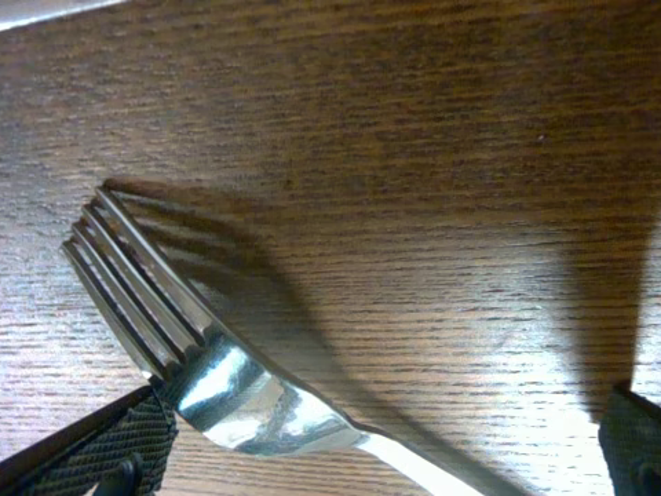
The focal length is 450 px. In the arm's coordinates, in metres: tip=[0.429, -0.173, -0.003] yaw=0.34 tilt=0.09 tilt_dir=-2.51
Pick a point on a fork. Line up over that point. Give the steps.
Fork: at (241, 400)
Spot straight below the gripper: (384, 387)
Gap right in the image ≈ -0.025 m
Gap up in the image ≈ 0.009 m (measured in the arm's xy plane; from this camera angle, the point appears below the landing spot)
Image right, in the arm's axes = (cos(yaw), sin(yaw)) = (cos(0.34), sin(0.34)) = (0.943, 0.333)
Image up, in the arm's axes = (-sin(yaw), cos(yaw)) = (-0.333, 0.943)
Move = gap right * image right + gap up * image up = -0.025 * (0.943, 0.333) + 0.009 * (-0.333, 0.943) = (-0.027, 0.000) m
Goal = tip + move = (0.429, -0.173) + (-0.027, 0.000) = (0.402, -0.173) m
Distance to move = sqrt((-0.027)^2 + 0.000^2) = 0.027 m
Lined up to begin with (within 0.02 m)? 0.027 >= 0.02, so no
